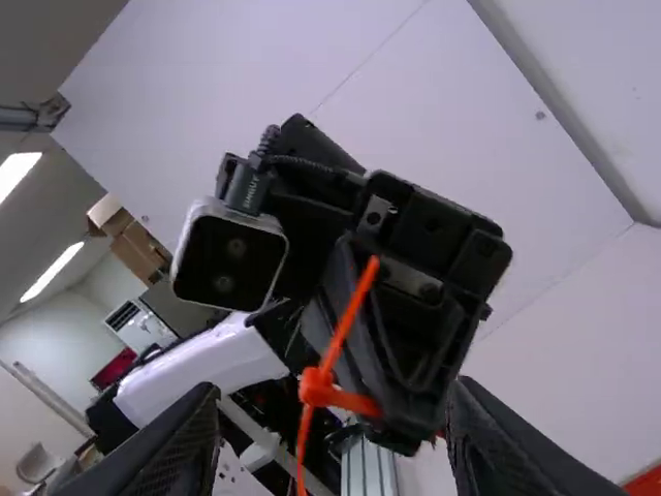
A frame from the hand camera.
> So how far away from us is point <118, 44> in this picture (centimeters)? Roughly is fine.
The depth is 77 cm.
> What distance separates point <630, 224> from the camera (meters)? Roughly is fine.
0.82 m.
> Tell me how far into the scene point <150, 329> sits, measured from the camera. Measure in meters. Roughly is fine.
It's about 5.51 m away.
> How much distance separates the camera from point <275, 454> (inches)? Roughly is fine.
Maybe 47 in.
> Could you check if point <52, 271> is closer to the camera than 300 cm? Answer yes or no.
No.
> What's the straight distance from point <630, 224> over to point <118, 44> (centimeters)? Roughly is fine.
About 108 cm.
